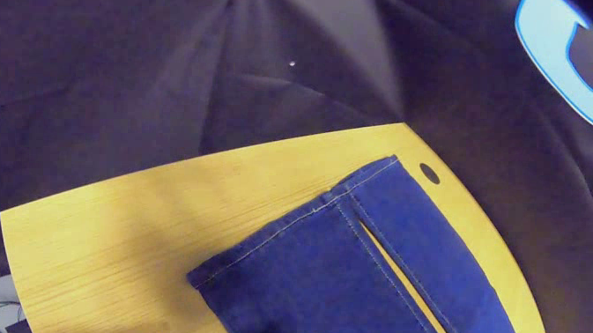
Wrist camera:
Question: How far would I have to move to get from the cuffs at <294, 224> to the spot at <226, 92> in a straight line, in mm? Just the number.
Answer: 399

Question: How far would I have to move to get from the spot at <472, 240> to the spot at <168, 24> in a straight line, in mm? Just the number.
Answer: 716

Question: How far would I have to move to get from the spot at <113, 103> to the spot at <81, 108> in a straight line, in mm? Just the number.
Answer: 59

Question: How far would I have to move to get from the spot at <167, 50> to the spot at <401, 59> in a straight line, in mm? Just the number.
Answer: 485

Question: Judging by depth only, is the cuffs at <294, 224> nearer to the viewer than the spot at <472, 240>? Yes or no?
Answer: Yes.

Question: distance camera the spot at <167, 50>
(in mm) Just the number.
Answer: 437

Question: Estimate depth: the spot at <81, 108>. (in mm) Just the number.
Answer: 370

